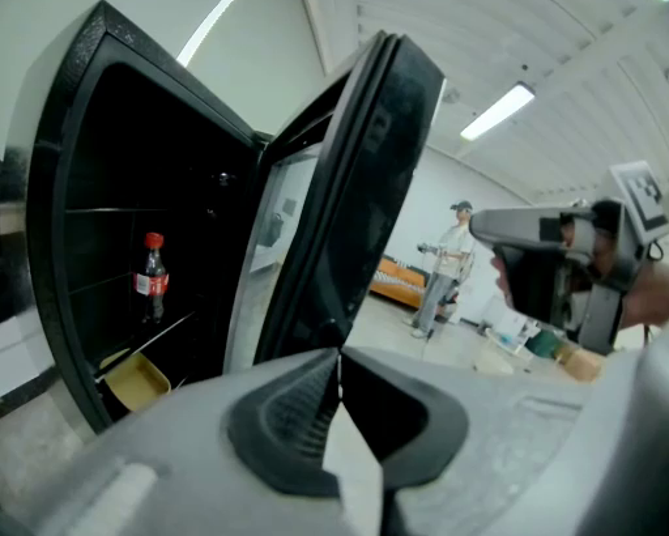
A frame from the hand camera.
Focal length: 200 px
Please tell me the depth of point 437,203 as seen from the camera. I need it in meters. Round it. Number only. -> 3.1
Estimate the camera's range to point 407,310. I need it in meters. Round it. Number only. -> 2.8
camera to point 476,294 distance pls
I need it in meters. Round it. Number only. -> 3.4
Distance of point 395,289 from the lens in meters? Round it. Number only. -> 2.6
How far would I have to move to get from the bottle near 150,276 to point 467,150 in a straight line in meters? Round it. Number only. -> 3.7
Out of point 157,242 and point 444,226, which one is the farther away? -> point 444,226
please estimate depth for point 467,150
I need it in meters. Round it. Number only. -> 2.4
